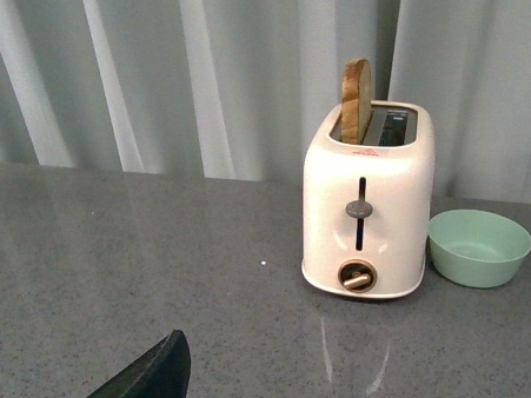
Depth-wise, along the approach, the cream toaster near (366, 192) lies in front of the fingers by 319 mm.
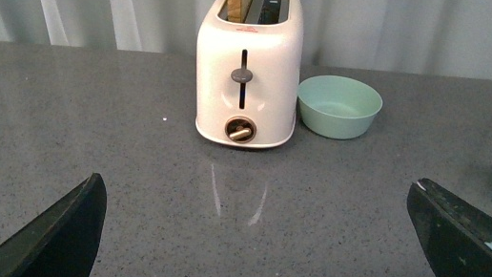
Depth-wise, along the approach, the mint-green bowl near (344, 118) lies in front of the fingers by 344 mm.
